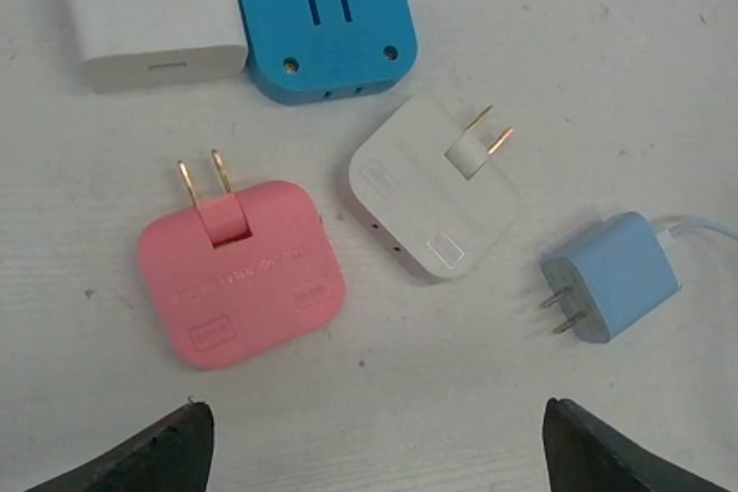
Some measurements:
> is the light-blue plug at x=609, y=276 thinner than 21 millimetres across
No
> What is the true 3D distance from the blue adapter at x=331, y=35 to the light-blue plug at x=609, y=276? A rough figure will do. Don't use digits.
One hundred forty-five millimetres
